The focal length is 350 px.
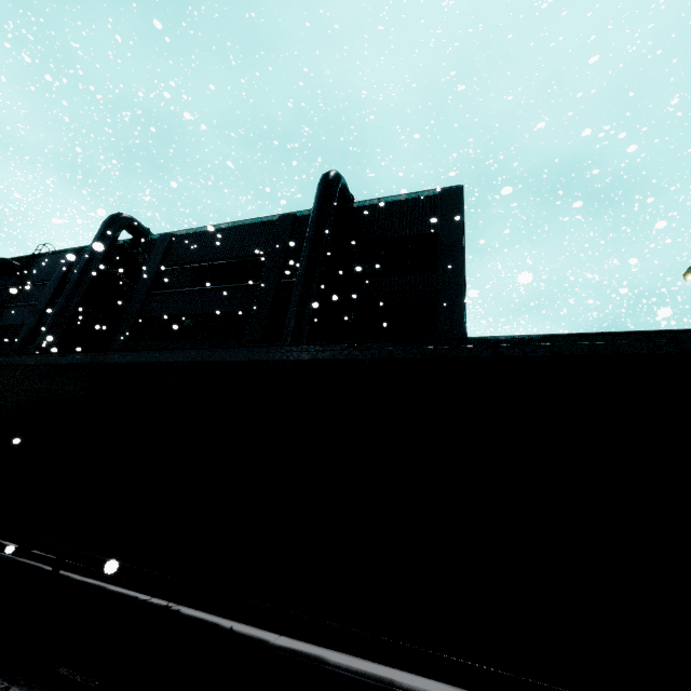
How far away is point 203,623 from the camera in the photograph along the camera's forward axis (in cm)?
589

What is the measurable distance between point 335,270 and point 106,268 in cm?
1526

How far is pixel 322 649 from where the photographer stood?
18.0 ft

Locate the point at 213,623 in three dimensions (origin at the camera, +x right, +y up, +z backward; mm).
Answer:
(-2259, -4750, -5902)

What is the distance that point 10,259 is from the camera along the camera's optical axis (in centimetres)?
2386

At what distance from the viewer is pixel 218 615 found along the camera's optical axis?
625cm

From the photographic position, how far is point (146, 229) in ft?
71.5

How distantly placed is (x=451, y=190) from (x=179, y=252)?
14701mm

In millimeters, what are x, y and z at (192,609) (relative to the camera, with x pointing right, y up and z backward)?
(-2836, -4901, -6414)

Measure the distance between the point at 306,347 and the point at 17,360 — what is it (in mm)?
6153

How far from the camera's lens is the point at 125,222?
2048 cm

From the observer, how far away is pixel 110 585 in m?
7.09

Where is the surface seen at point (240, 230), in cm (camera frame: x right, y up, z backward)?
(-567, 619, -1859)

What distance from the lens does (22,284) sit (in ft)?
76.8

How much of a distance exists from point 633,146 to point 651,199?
18.2ft

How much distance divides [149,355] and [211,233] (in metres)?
16.0

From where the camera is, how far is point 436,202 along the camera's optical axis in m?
15.1

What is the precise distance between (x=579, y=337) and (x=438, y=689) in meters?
5.09
